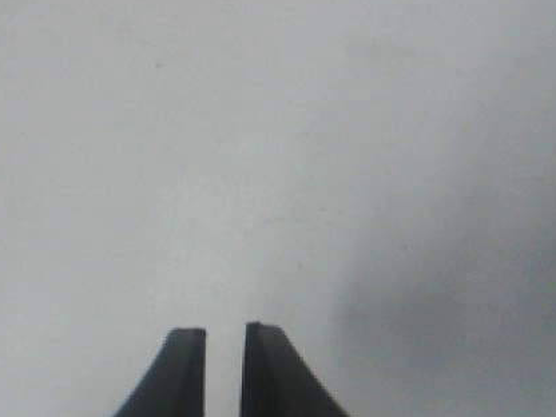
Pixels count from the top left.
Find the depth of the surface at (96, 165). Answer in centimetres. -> 22.2 centimeters
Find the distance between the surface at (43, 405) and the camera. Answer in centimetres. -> 22.4 centimeters
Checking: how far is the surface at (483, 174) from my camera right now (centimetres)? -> 20.4 centimeters
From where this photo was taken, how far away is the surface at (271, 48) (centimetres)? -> 21.6 centimeters
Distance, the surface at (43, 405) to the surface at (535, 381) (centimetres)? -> 15.6 centimeters
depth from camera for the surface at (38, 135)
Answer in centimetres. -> 22.7 centimeters
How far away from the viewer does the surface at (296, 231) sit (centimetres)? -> 21.1 centimeters
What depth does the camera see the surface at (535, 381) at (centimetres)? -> 19.9 centimeters
